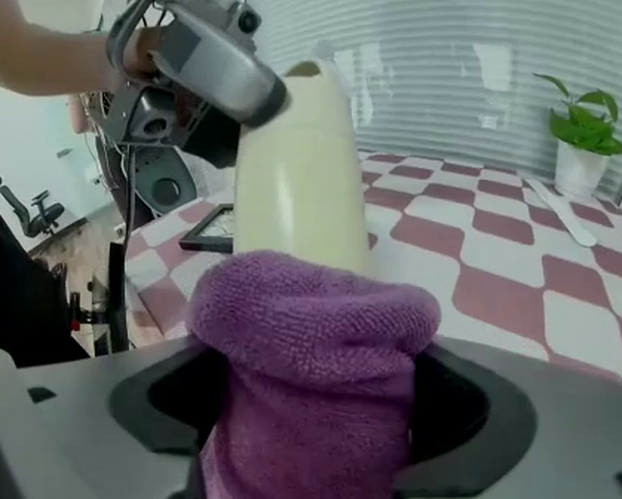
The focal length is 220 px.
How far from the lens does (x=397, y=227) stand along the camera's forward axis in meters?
0.272

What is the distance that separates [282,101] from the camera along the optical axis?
0.076 metres

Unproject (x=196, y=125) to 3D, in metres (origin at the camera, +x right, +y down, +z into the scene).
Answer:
(-0.095, -0.099, 0.155)

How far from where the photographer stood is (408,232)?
0.261m

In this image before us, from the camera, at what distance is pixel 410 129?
0.503 meters

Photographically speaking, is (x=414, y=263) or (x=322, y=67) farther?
(x=414, y=263)

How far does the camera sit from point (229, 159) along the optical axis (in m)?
0.168

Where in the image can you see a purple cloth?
[311, 412]

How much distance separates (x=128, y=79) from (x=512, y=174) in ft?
2.032

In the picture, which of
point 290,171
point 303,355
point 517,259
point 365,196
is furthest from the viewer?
point 365,196

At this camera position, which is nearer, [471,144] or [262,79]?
[262,79]

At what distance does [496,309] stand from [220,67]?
24.7 cm

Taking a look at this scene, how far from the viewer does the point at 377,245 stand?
0.249 m

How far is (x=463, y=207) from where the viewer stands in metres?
0.290

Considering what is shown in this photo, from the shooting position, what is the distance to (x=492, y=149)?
0.409 m

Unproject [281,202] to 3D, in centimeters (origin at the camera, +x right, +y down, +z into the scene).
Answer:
(-1.1, -1.7, 8.0)

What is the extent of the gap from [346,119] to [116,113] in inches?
6.28

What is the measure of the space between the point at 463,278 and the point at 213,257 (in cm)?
27.9
